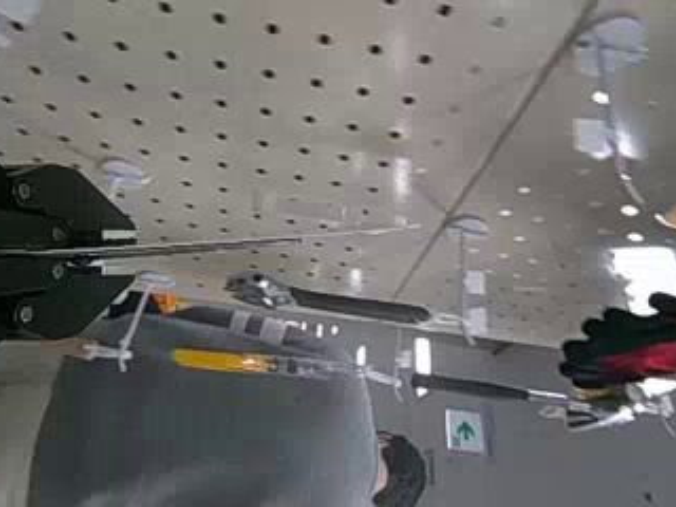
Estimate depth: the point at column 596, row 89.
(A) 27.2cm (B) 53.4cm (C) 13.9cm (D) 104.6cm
A
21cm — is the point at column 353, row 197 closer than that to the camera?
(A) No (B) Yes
A
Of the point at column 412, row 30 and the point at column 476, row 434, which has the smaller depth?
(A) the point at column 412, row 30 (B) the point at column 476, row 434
A
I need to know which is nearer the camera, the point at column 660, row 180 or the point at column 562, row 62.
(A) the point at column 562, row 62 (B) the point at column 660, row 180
A
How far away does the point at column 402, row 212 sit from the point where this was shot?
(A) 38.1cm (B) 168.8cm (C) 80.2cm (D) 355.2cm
A
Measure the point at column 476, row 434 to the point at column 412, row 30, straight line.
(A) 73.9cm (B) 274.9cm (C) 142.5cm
B
